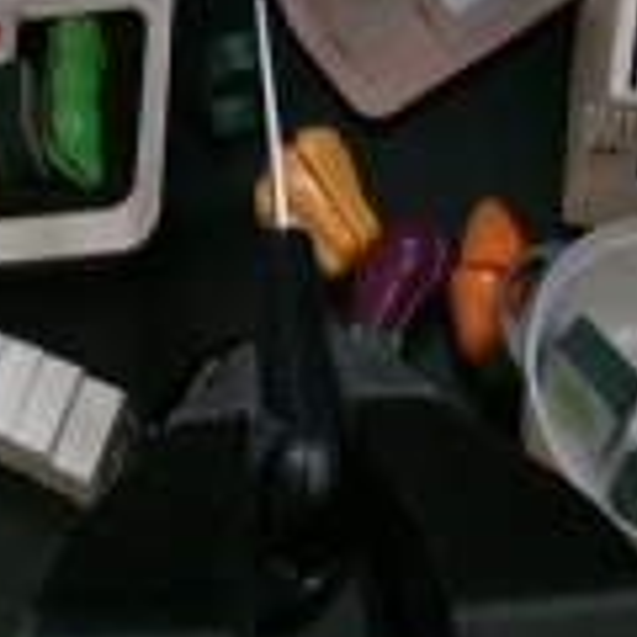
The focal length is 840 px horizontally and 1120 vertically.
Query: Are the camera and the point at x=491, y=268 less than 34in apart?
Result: yes
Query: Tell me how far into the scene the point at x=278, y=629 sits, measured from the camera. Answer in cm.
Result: That's 38.6cm.
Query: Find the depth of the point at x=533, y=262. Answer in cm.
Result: Around 40.4cm.
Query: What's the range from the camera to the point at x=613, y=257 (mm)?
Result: I'd say 398mm.
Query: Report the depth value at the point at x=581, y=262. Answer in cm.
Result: Maybe 39.5cm.
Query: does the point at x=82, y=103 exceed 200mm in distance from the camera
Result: yes
